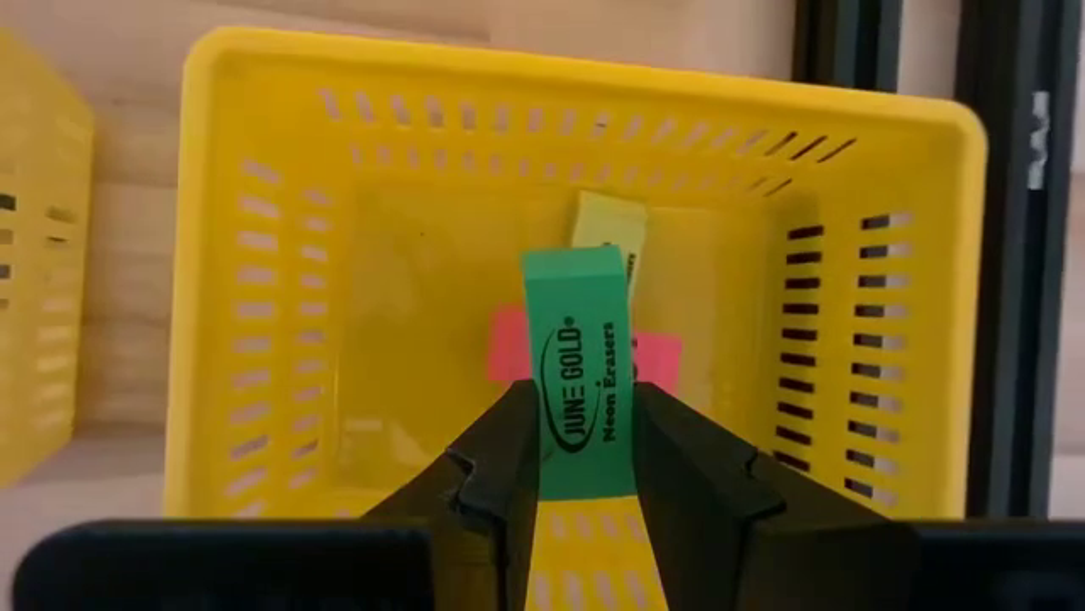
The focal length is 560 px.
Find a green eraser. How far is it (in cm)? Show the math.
Location: (578, 369)
Edges: (573, 249), (592, 498)
Apparent span = √((592 - 573)² + (498 - 249)²) = 250 px
Real span ≈ 4.5 cm
Depth = focal length · real span / apparent span = 560 · 4.5 / 250 = 10.1 cm
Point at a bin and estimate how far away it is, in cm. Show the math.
Location: (272, 306)
Edges: (175, 270), (974, 307)
Apparent span = √((974 - 175)² + (307 - 270)²) = 800 px
Real span ≈ 15.3 cm
Depth = focal length · real span / apparent span = 560 · 15.3 / 800 = 10.7 cm
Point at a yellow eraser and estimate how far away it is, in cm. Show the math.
Location: (606, 229)
Edges: (570, 235), (640, 250)
Apparent span = √((640 - 570)² + (250 - 235)²) = 72 px
Real span ≈ 2.0 cm
Depth = focal length · real span / apparent span = 560 · 2.0 / 72 = 15.6 cm
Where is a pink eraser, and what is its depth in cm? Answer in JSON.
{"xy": [653, 360], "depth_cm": 14.6}
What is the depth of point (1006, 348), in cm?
15.5
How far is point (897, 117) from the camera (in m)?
0.110
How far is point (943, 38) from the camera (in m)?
0.170
